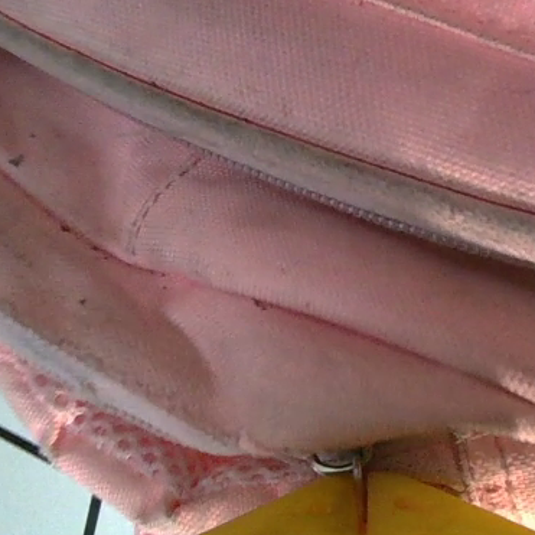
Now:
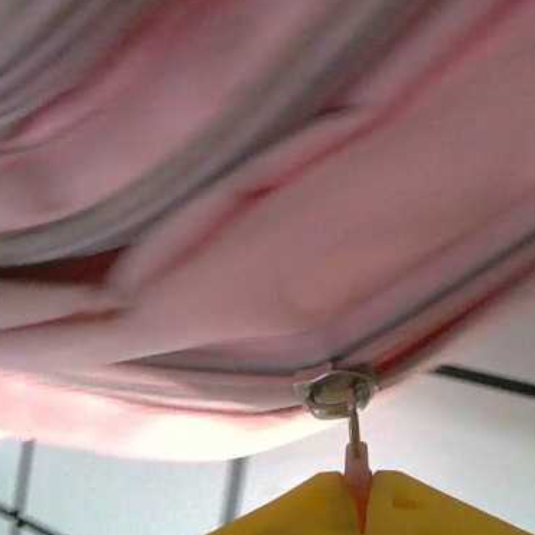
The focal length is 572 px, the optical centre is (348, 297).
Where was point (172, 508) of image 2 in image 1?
hidden
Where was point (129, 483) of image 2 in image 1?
hidden
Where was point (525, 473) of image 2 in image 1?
out of view
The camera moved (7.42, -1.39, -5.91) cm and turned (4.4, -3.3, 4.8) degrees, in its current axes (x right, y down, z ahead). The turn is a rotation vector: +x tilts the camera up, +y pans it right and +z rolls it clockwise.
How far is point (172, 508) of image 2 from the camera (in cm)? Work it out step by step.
Match in image 1: hidden, so can't triangulate
Depth by eye: about 19.6 cm
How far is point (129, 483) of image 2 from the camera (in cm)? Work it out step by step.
Match in image 1: hidden, so can't triangulate
Depth by eye: about 20.5 cm
